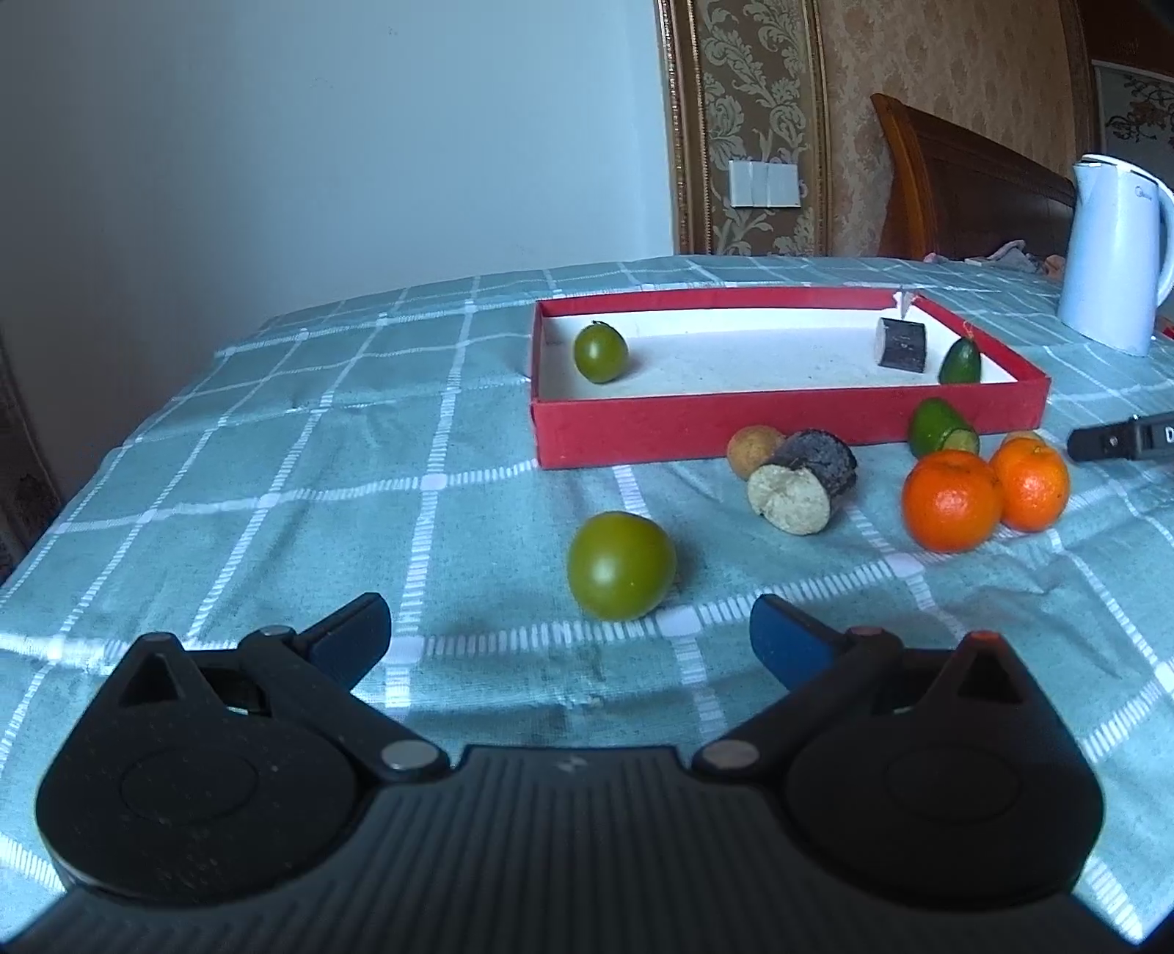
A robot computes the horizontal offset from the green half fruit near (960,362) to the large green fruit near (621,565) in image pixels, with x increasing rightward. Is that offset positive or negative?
negative
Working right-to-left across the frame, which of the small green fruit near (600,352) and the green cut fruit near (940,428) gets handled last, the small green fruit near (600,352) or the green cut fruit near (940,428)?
the small green fruit
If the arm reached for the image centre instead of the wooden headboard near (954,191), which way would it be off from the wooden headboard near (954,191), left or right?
left
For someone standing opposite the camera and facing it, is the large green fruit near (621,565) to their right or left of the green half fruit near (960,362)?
right
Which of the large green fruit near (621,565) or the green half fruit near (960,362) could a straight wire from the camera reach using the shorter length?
the large green fruit
